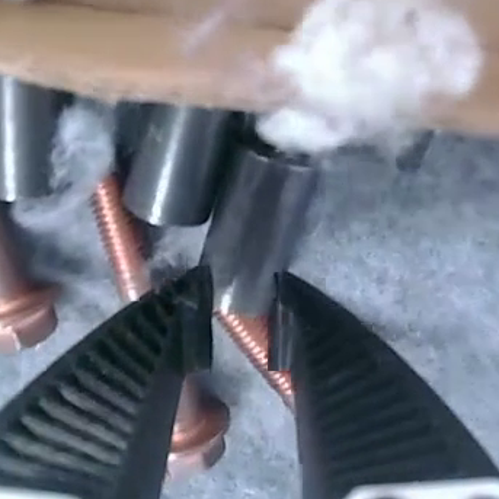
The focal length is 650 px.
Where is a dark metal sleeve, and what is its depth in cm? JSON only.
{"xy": [261, 213], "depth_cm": 13.3}
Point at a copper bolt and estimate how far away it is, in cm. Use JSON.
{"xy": [15, 319], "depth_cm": 14.6}
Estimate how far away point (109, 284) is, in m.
0.15
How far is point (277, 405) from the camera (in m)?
0.16
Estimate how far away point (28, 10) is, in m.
0.12
